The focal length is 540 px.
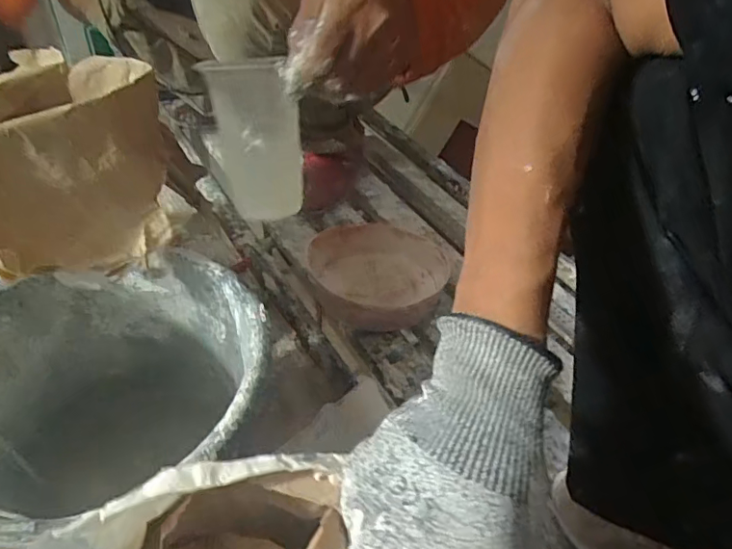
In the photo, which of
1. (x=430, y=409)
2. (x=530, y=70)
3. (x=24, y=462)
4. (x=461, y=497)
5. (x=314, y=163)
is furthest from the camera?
(x=314, y=163)

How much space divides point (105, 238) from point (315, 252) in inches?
14.73

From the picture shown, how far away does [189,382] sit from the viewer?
2.021 feet

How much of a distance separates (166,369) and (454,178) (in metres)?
0.715

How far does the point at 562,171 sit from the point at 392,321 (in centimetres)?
48.3

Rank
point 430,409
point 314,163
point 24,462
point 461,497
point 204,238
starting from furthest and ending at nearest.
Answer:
point 314,163
point 204,238
point 24,462
point 430,409
point 461,497

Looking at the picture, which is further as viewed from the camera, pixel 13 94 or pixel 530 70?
pixel 13 94

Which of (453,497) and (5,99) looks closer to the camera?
(453,497)

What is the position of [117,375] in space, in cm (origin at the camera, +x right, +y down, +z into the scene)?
(-27.0, 11.0, 59.0)

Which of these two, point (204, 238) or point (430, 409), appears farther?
point (204, 238)

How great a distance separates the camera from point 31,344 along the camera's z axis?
1.701ft

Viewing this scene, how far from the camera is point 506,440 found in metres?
0.264

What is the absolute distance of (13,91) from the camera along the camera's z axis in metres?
0.543

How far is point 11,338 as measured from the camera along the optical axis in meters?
0.499

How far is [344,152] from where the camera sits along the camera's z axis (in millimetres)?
1022

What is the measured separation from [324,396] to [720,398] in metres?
0.439

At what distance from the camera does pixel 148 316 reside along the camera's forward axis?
0.571 m

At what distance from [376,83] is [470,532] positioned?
0.328m

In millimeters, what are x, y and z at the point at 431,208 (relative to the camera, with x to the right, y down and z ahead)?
(128, -128, 1041)

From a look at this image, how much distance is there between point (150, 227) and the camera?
0.498m

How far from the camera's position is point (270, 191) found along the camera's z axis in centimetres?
54.4

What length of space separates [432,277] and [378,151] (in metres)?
0.437

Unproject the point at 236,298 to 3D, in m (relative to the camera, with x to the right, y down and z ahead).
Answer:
(-0.117, 0.021, 0.489)
